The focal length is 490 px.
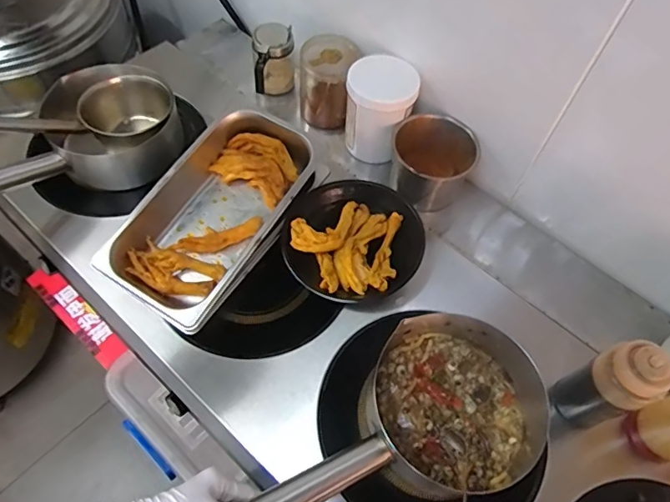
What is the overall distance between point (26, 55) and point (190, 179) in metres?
0.489

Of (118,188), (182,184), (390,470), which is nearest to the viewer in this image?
(390,470)

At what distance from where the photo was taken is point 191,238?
0.692m

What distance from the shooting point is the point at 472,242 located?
85.9cm

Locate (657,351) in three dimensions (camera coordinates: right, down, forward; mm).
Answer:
(336, 104, 502)

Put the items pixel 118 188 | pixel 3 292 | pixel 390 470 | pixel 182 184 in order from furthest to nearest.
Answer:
pixel 3 292
pixel 118 188
pixel 182 184
pixel 390 470

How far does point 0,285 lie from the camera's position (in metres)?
1.215

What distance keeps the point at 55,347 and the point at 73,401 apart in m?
0.170

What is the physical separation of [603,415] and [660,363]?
0.425ft

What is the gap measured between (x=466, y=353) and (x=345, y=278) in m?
0.194

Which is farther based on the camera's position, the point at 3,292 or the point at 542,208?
the point at 3,292

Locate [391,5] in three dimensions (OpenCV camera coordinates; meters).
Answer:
(0.160, -0.693, 1.364)

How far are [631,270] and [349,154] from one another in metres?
0.499

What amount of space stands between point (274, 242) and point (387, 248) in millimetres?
163

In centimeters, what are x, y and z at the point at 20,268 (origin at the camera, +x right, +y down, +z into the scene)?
(-78.7, 4.5, 122.5)

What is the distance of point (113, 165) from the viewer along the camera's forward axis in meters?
0.763

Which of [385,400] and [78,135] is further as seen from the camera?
[78,135]

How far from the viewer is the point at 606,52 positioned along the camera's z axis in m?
0.803

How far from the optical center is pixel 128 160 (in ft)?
2.481

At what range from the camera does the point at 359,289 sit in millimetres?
665

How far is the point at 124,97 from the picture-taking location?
2.733 feet

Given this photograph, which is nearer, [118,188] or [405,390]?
[405,390]

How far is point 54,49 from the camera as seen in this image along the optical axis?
0.935 metres
